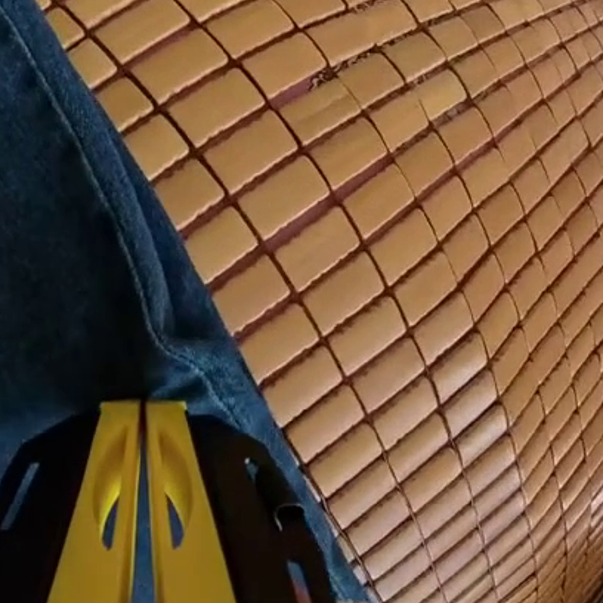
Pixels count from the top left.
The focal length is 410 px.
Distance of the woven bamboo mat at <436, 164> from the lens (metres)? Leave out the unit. 0.25
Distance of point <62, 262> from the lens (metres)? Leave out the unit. 0.14
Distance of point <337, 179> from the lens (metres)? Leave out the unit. 0.22
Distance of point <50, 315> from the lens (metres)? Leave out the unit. 0.14
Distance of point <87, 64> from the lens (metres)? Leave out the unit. 0.17
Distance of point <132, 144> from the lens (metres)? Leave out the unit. 0.18
